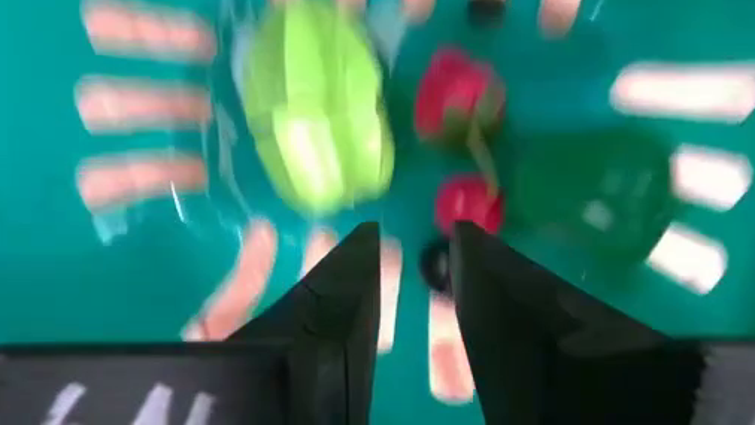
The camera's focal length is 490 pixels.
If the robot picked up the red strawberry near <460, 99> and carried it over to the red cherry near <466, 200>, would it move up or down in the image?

Down

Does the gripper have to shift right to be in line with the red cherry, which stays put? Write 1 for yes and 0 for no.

1

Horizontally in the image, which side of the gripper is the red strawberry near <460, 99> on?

Right

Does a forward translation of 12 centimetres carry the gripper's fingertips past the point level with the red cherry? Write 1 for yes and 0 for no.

1

